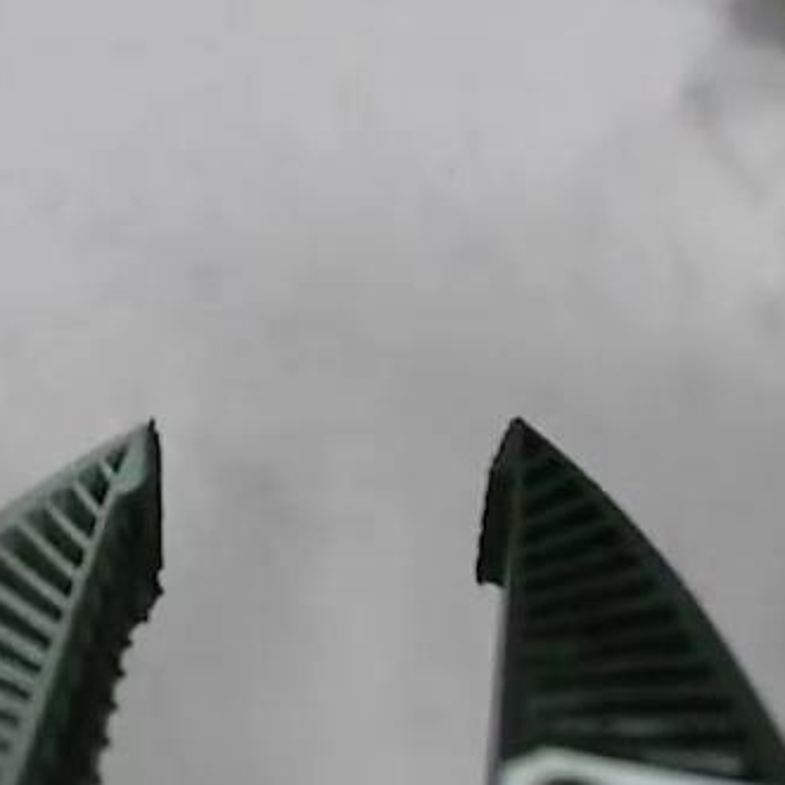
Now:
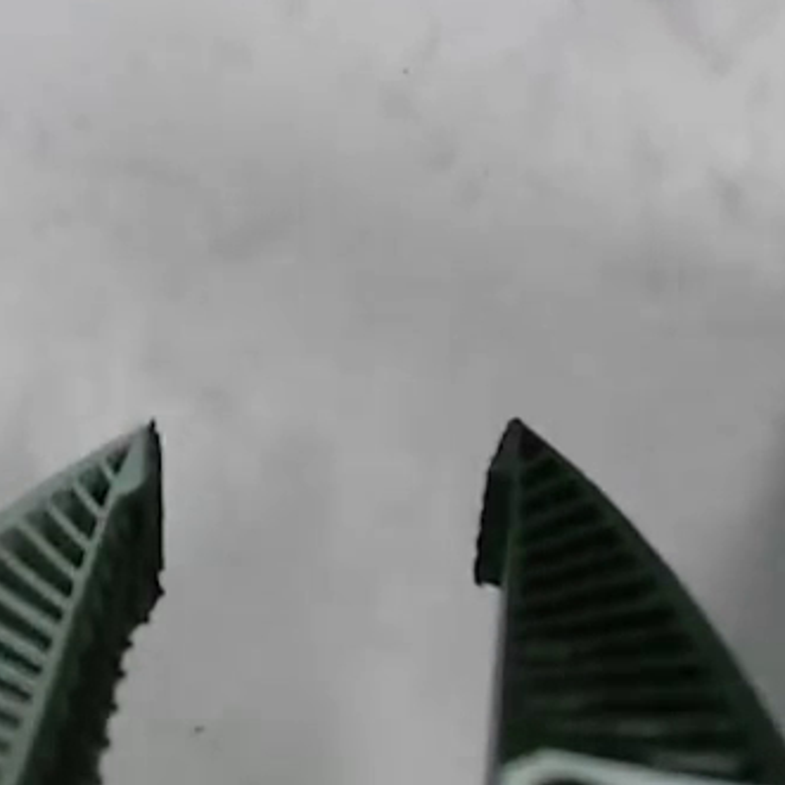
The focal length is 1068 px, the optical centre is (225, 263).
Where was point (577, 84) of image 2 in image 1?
[623, 207]
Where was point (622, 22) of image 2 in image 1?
[666, 152]
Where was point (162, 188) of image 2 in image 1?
[231, 289]
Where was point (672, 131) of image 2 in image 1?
[713, 254]
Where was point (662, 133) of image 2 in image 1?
[704, 256]
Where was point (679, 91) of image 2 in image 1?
[720, 217]
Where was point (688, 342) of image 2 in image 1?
[731, 453]
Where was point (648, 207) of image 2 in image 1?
[691, 324]
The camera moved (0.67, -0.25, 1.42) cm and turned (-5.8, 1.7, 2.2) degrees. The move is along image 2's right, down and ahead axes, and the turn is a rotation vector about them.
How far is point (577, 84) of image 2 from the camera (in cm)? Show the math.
In image 1: (623, 207)
Lens distortion: small
Without the rotation = (623, 207) rotated by (5.8, -1.7, -2.2) degrees = (587, 84)
Shift in x = 587 - 577 = 10 px
Pixels from centre = 587 - 225 = 362 px
Depth = (focal length * move right - pixels from centre * move ahead) / shift = (1068 * 0.67 - 362 * 1.42) / 10 = (715.56 - 514.04) / 10 = 201.52 / 10 = 20.2 cm
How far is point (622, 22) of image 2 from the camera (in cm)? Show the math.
In image 1: (666, 152)
Lens distortion: small
Without the rotation = (666, 152) rotated by (5.8, -1.7, -2.2) degrees = (630, 27)
Shift in x = 630 - 622 = 8 px, too small to triangulate
Estimated depth ~ 19.5 cm
